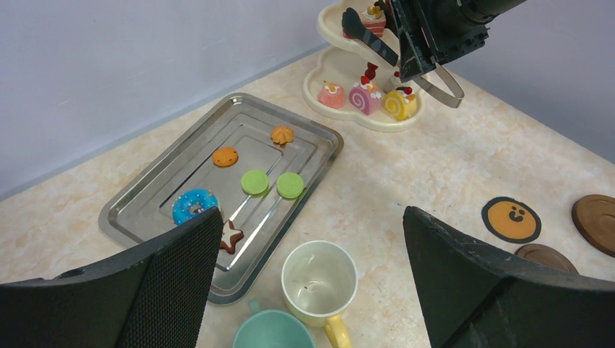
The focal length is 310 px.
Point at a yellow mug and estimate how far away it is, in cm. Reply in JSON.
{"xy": [319, 280], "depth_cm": 40.6}
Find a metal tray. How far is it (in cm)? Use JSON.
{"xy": [145, 200], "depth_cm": 48.6}
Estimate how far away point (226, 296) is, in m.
0.404
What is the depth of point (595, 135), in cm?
62.3
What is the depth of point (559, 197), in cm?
52.1
